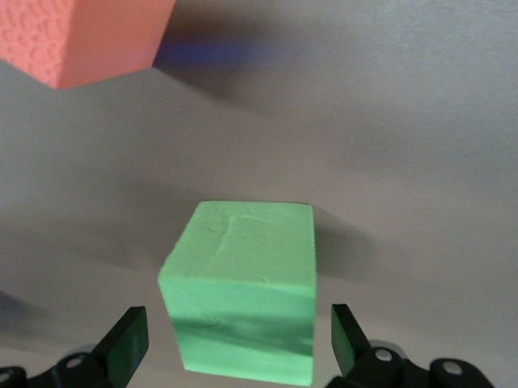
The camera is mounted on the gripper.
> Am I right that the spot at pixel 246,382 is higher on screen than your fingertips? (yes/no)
no
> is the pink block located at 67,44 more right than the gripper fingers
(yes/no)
no
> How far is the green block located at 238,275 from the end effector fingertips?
5.6 cm
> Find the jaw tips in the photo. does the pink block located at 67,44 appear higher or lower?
higher
